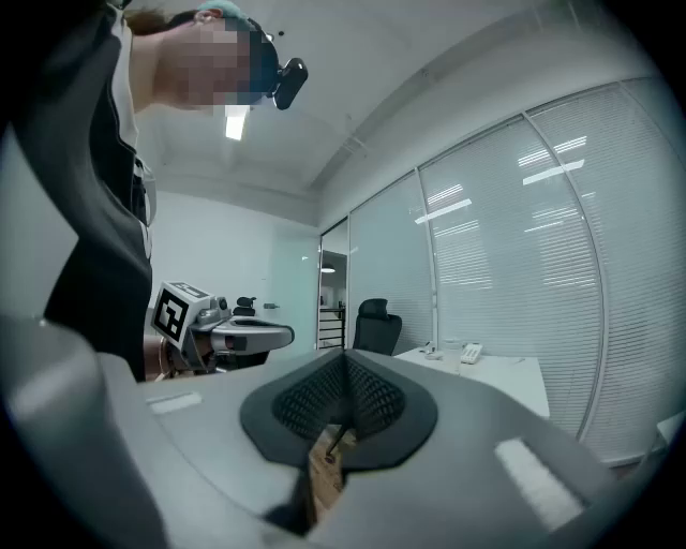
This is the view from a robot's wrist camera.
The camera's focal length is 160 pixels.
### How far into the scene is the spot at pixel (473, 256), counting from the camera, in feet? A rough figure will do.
Looks like 3 ft.

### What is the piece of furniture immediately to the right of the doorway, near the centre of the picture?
It is a black office chair with a headrest.

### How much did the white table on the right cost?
The price of the white table cannot be determined from the photo.

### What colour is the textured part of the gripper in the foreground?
It is black.

